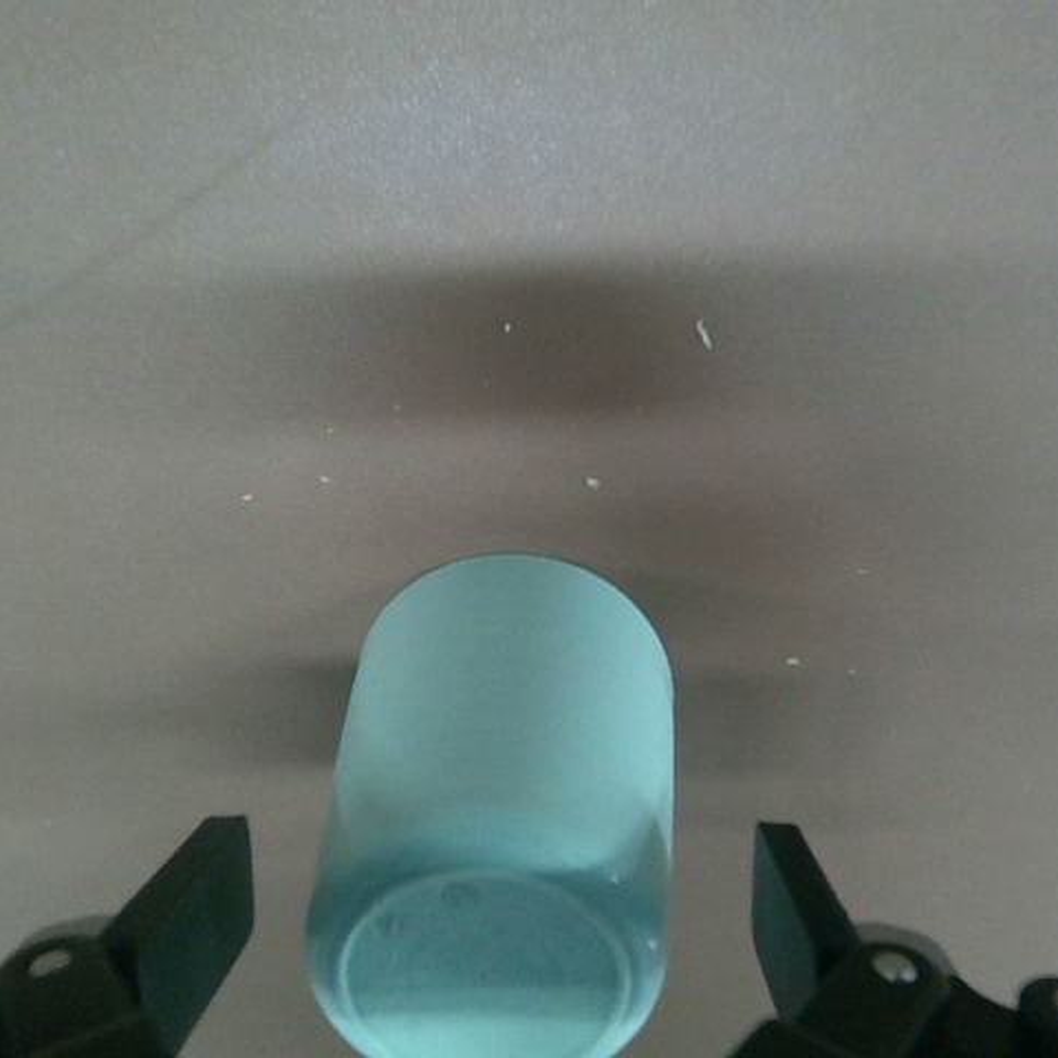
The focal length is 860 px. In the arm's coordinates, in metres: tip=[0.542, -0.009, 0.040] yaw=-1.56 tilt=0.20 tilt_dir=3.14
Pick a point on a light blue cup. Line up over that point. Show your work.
Light blue cup: at (490, 913)
Going straight down, the gripper lands at: (511, 842)
Offset right in the picture ≈ 0.000 m
Offset up in the picture ≈ 0.017 m, after correcting for the viewing angle (in raw pixels, the point is below the landing spot)
Picture right, in the arm's axes = (cos(yaw), sin(yaw)) = (cos(-1.56), sin(-1.56)) = (0.011, -1.000)
Picture up, in the arm's axes = (-sin(yaw), cos(yaw)) = (1.000, 0.011)
Move = offset right × picture right + offset up × picture up = 0.000 × (0.011, -1.000) + 0.017 × (1.000, 0.011) = (0.017, 0.000) m
Target = tip + move = (0.542, -0.009) + (0.017, 0.000) = (0.559, -0.009) m
Length of the move = √(0.017² + 0.000²) = 0.017 m
Already lined up (within 0.02 m)? 0.017 < 0.02, so yes
